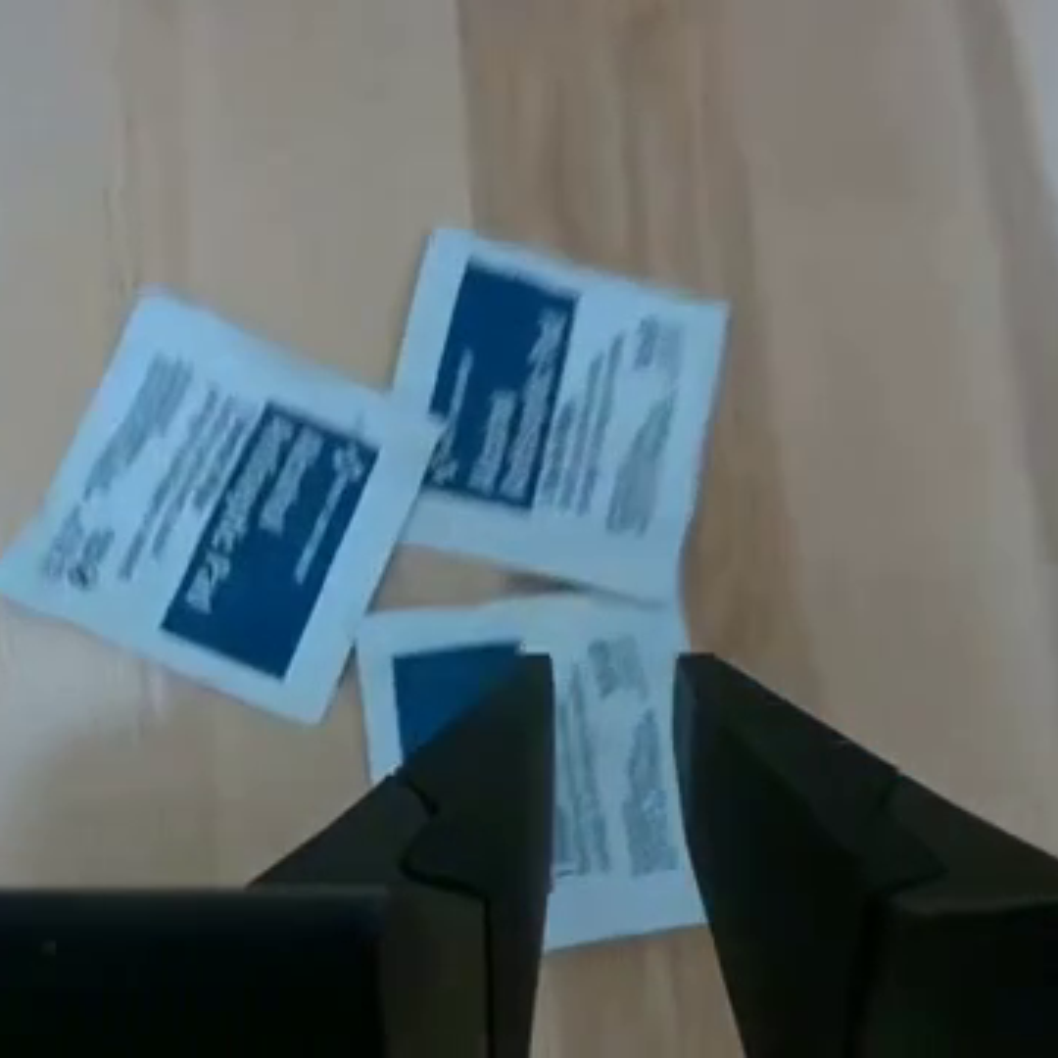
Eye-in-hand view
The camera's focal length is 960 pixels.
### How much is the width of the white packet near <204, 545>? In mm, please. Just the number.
48

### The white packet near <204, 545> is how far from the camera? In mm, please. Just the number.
137

